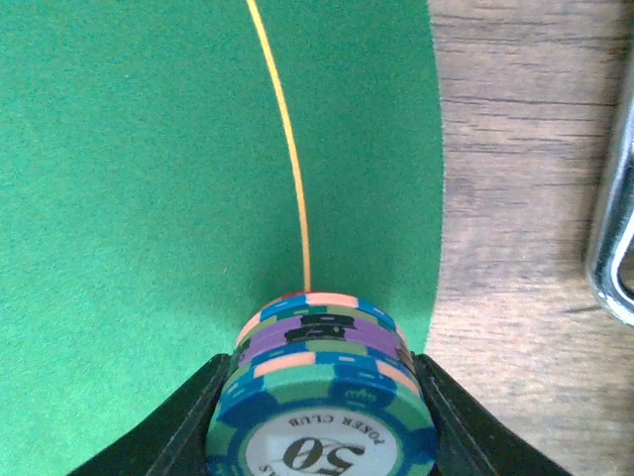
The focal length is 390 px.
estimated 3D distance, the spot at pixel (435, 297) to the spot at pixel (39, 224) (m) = 0.105
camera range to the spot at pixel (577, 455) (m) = 0.139
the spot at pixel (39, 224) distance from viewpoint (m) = 0.095
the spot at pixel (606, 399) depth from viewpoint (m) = 0.130
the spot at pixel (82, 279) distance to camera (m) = 0.101
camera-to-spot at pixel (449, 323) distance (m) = 0.115
